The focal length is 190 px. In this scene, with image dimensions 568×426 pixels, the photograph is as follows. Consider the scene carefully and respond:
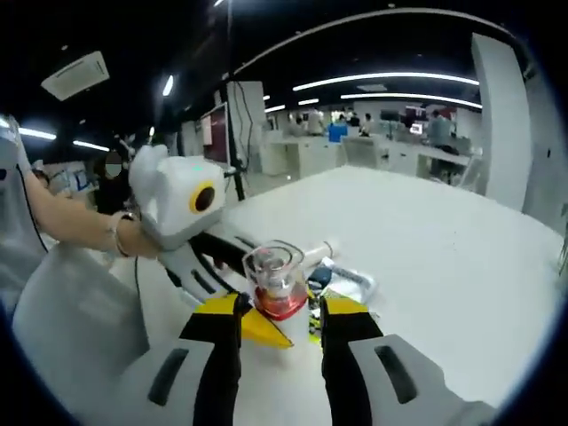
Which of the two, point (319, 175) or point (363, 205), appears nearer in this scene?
point (363, 205)

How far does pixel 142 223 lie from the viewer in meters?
0.138

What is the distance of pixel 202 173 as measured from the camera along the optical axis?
5.32 inches

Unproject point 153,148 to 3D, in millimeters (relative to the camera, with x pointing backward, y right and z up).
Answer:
(-127, -107, 56)

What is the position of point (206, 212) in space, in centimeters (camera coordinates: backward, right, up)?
(-15.4, -6.4, 0.1)

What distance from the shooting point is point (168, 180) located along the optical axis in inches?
4.70

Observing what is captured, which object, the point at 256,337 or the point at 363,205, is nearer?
the point at 256,337

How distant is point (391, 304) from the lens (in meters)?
0.236

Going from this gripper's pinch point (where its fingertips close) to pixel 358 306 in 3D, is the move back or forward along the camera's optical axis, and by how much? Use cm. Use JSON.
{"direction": "back", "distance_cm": 4.3}

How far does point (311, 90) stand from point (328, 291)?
17.688 feet

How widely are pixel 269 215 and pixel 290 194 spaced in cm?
18.4

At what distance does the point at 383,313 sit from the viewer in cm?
22.6

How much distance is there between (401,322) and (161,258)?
12.28 inches

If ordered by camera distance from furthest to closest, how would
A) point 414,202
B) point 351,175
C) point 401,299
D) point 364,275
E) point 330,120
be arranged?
point 330,120 → point 351,175 → point 414,202 → point 364,275 → point 401,299

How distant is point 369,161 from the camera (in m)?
1.781

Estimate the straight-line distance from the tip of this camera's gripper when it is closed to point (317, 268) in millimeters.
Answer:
229

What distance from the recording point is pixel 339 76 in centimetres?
374.6

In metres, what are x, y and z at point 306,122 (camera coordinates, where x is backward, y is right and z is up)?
(-4.314, 0.654, 2.313)

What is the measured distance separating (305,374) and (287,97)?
216.16 inches

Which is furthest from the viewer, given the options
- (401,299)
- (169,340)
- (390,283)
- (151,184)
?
(390,283)

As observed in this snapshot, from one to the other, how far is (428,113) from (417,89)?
0.672 metres

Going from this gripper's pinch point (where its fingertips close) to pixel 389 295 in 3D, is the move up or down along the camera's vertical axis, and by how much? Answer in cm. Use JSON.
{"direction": "down", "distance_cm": 7.9}

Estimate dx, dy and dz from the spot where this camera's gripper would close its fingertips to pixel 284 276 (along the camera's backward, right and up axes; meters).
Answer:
(0.002, -0.009, 0.012)

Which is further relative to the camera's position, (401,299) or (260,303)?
(401,299)

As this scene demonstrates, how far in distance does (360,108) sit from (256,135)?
293.8cm

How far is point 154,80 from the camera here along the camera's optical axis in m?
2.241

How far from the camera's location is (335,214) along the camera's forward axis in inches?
21.28
